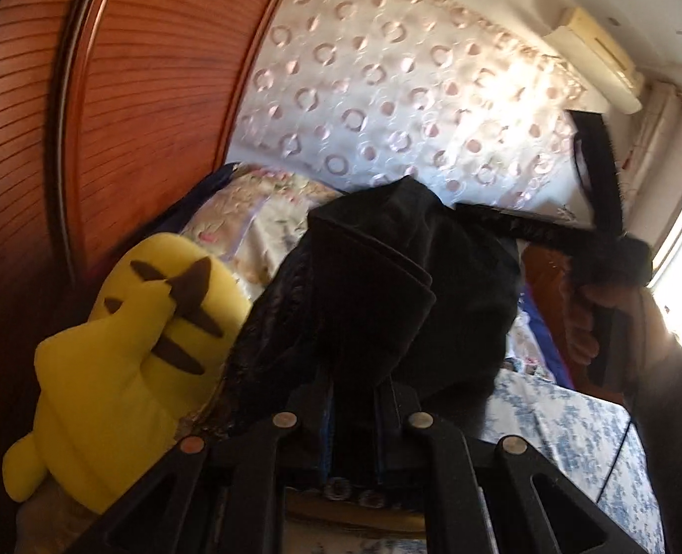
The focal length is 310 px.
Who's farther from the camera here, the point at <529, 300> or the point at <258, 242>? -> the point at <529, 300>
Who's farther from the camera here, the point at <233, 250> or the point at <208, 446>? -> the point at <233, 250>
Who's farther from the camera here, the point at <232, 156> or the point at <339, 331>? -> the point at <232, 156>
What's the spatial distance between the point at <556, 142> and the point at <258, 242>? -> 2053 millimeters
Estimate depth: the point at <556, 142>. -> 1563 millimeters
What's the spatial distance between the point at <208, 446> and the point at <232, 156>? -> 2105 millimeters
